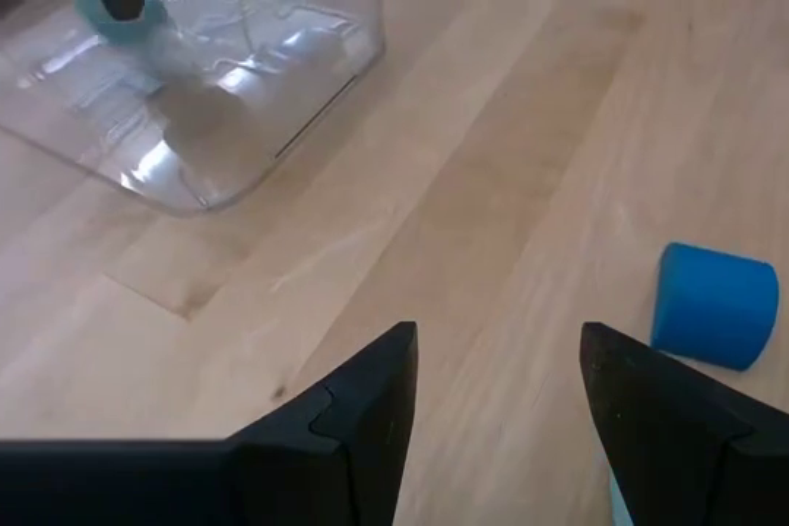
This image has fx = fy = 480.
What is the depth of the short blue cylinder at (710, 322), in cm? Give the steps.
Actual size ≈ 3.5 cm
Edge pixels: (702, 360), (726, 253)
Size in pixels = √((726 - 702)² + (360 - 253)²) = 110 px
Depth = focal length × actual size / size in pixels = 480 × 3.5 / 110 = 15.3 cm
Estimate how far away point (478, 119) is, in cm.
21.6
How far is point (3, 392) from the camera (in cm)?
15.7
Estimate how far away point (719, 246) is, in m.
0.174
